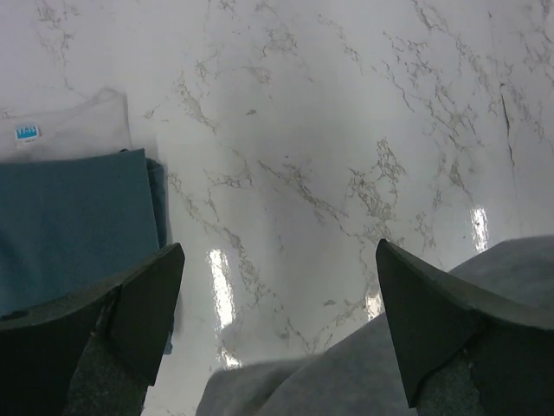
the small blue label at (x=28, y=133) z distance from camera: 35.3 centimetres
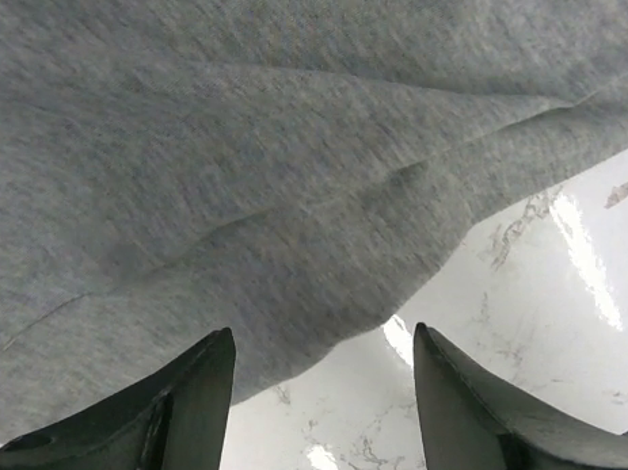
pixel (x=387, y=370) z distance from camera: 21.0 centimetres
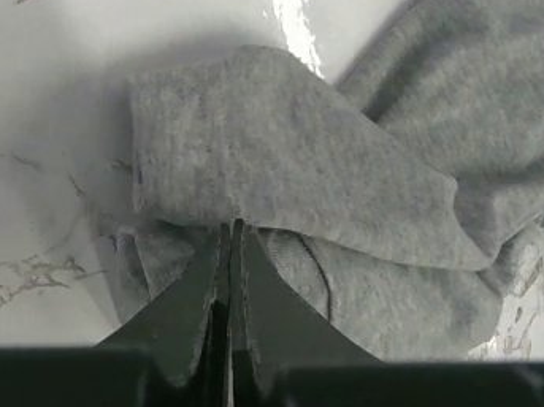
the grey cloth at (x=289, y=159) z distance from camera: 18.2 centimetres
